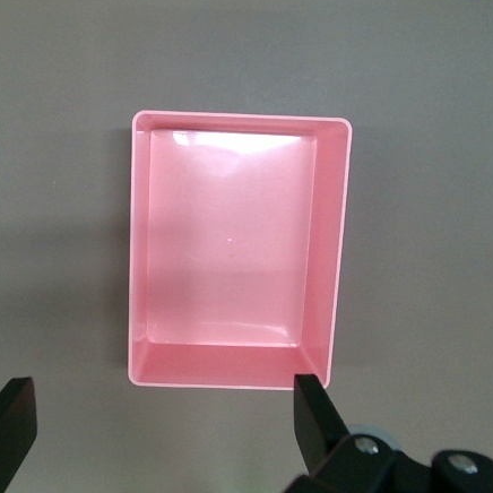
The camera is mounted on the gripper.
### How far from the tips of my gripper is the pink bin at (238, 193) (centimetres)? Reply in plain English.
The distance from the fingertips to the pink bin at (238, 193) is 43.7 cm.

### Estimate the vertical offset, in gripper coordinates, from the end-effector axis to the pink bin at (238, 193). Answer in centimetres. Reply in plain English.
For the arm to point straight at the pink bin at (238, 193), its up/down shift in the end effector's frame is 5.0 cm up.

